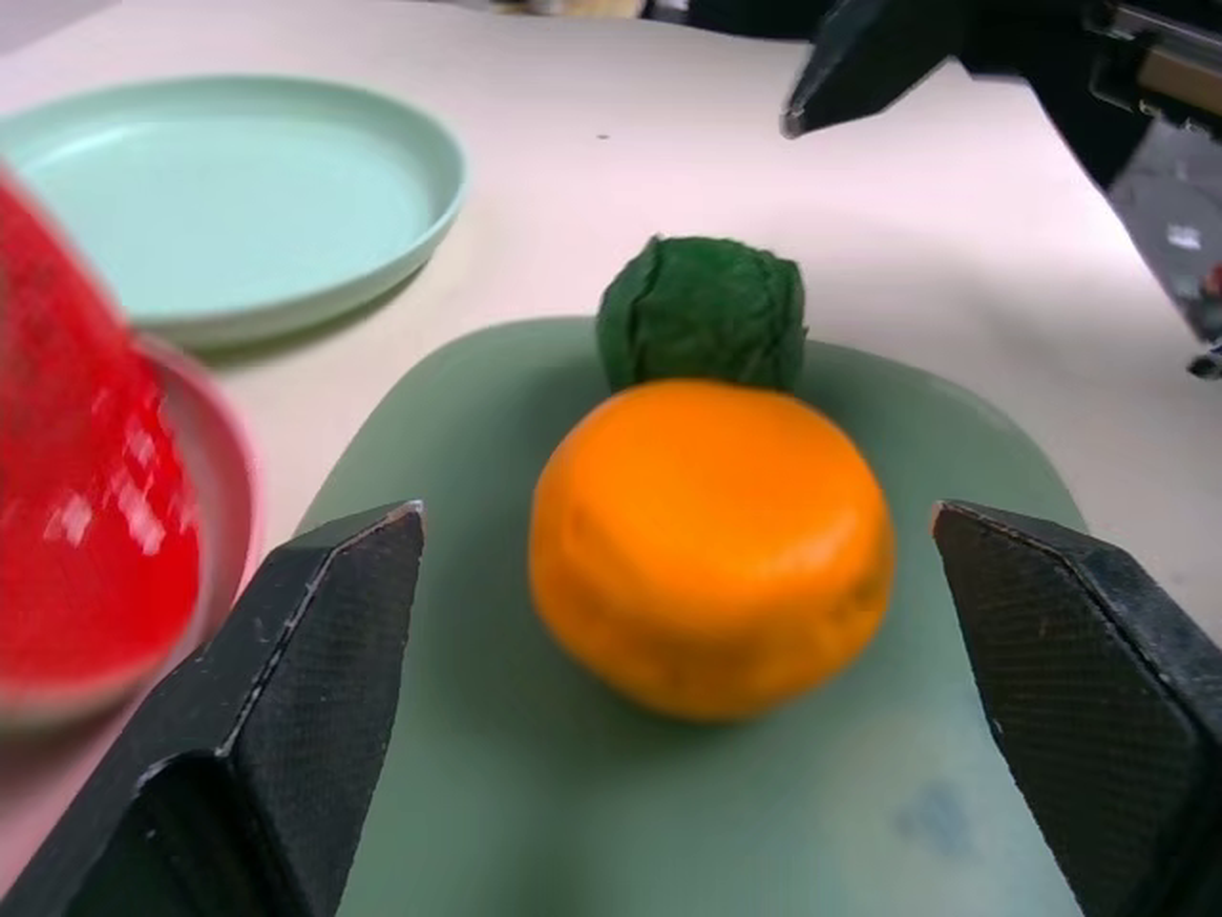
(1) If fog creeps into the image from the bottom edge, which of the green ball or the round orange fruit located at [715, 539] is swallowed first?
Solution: the round orange fruit
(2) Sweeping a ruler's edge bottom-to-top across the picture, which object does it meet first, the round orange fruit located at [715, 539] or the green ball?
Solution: the round orange fruit
